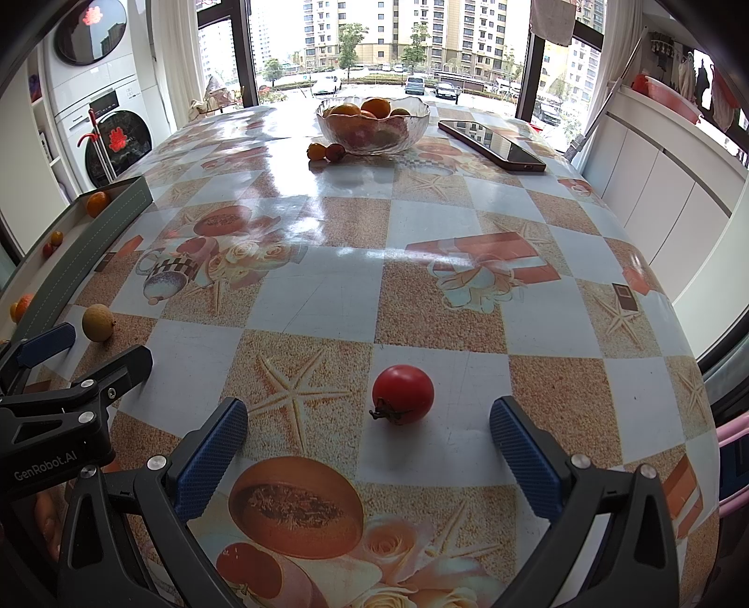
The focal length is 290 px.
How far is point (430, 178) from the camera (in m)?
0.231
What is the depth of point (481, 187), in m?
0.225
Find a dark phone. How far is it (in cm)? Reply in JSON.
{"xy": [497, 148], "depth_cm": 27.5}
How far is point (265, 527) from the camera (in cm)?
8.3
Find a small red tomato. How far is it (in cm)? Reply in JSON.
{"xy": [401, 391], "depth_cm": 9.8}
